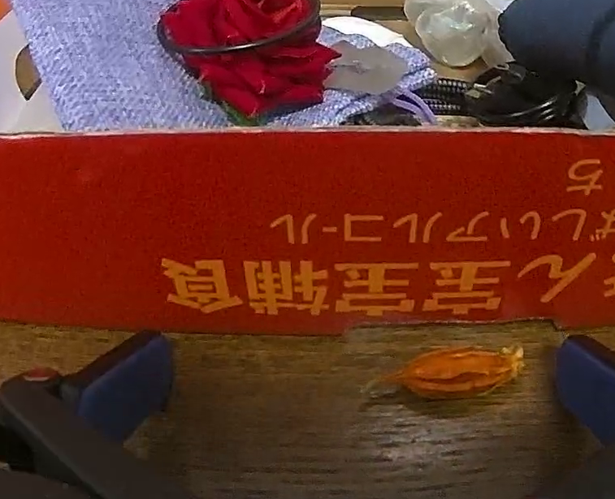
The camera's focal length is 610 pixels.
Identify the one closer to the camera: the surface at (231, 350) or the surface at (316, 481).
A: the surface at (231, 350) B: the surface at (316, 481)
B
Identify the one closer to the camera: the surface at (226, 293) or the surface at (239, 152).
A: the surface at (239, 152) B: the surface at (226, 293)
A
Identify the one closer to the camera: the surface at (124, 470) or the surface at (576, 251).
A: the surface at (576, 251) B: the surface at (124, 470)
B
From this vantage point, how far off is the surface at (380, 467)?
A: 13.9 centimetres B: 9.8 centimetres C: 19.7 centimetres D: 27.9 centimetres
A
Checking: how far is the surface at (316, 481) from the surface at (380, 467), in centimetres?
1.6 centimetres
